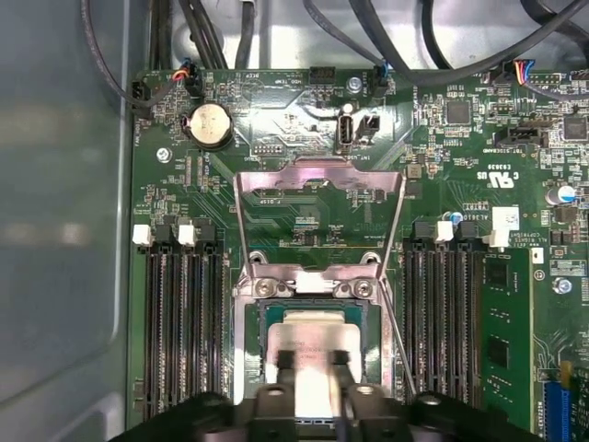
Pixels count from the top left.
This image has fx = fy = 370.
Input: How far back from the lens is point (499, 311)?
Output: 6.2 inches
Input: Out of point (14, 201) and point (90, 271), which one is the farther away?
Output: point (90, 271)
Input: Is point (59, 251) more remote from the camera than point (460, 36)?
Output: nope
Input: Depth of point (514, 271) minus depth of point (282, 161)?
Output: -1.2 inches
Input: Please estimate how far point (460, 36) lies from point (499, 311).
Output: 5.7 inches
